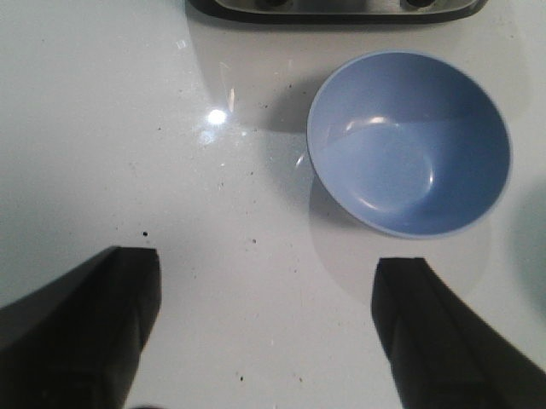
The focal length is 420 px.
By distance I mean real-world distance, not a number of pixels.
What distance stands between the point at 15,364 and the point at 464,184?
0.944 ft

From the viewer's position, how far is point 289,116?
0.342 m

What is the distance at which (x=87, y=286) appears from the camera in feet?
0.297

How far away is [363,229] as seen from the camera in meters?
0.311

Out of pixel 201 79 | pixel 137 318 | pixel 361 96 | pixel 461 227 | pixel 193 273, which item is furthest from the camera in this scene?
pixel 201 79

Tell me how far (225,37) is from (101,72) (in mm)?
107

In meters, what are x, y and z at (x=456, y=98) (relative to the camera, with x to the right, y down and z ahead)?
(0.133, -0.064, 0.307)

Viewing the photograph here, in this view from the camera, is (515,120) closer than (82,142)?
No

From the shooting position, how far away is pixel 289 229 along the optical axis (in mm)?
308

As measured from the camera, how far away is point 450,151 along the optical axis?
316 millimetres

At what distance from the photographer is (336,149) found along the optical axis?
331mm

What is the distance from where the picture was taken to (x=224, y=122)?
0.337 meters

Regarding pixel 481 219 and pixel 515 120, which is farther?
pixel 515 120

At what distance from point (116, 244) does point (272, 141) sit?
139 millimetres

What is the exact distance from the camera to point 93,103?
13.27 inches

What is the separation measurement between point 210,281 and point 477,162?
0.204m

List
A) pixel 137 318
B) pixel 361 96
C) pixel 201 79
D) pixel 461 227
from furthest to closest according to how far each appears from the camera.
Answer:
1. pixel 201 79
2. pixel 361 96
3. pixel 461 227
4. pixel 137 318

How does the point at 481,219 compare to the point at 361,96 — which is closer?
the point at 481,219

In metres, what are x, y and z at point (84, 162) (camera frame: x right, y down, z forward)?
(-0.143, -0.018, 0.319)

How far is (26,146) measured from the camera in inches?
12.66

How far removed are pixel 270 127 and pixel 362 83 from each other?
7.8 cm

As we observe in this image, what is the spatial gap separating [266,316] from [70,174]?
0.179 m

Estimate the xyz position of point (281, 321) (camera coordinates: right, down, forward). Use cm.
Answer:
(0.5, 9.3, 28.5)
